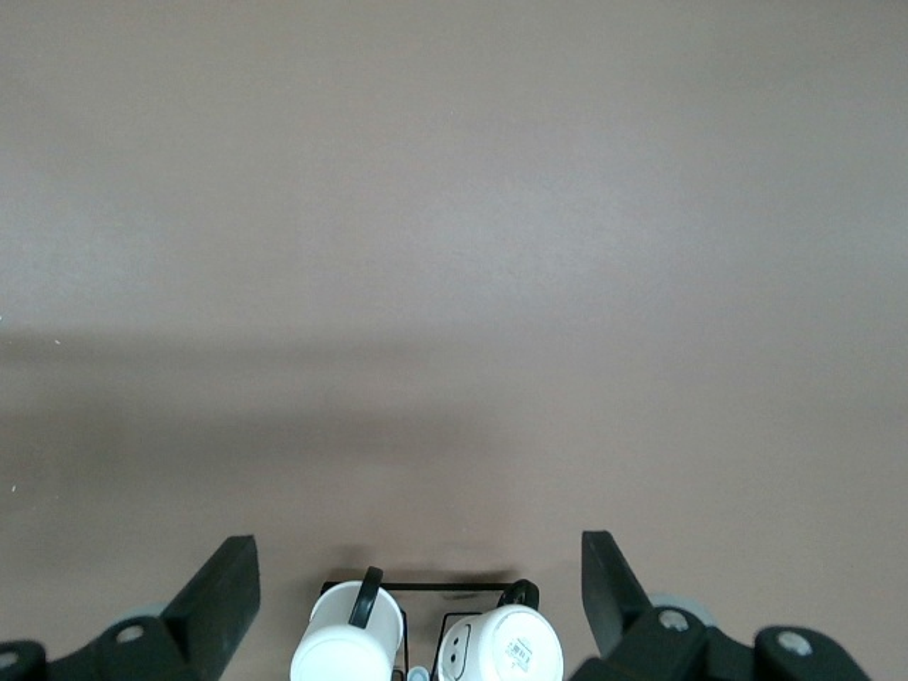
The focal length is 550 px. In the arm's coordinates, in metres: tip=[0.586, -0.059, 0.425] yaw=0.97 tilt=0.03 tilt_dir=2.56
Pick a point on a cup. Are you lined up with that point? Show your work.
Cup: at (355, 632)
Going straight down, the gripper lands at: (444, 362)
Error right in the image ≈ -0.077 m
Error up in the image ≈ -0.217 m
Image right, in the arm's axes = (cos(yaw), sin(yaw)) = (cos(0.97), sin(0.97)) = (0.565, 0.825)
Image up, in the arm's axes = (-sin(yaw), cos(yaw)) = (-0.825, 0.565)
Move = error right · image right + error up · image up = -0.077 · (0.565, 0.825) + (-0.217) · (-0.825, 0.565) = (0.136, -0.186) m
Target = tip + move = (0.586, -0.059) + (0.136, -0.186) = (0.722, -0.245) m
Length of the move = √(0.136² + (-0.186)²) = 0.230 m
Lined up (within 0.02 m)? 0.230 ≥ 0.02, so no
